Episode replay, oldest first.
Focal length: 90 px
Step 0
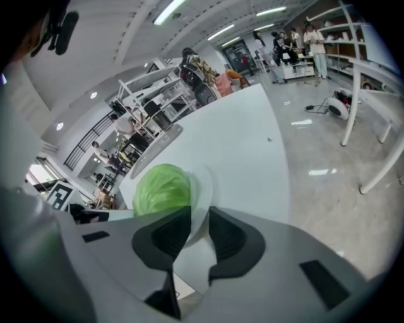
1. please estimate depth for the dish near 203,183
6 inches
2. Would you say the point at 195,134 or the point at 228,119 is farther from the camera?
the point at 195,134
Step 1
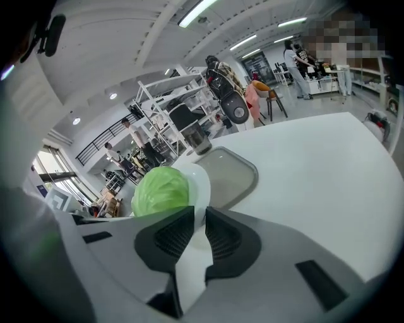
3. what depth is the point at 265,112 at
82 inches
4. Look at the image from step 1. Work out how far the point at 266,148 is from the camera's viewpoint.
9 inches
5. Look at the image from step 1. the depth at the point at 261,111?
90 inches
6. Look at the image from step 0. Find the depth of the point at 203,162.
7 inches
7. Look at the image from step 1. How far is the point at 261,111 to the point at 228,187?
118 inches
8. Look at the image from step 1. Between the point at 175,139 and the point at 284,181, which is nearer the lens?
the point at 284,181
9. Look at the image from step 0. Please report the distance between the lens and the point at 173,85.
86 inches
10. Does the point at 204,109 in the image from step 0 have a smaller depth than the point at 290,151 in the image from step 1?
no
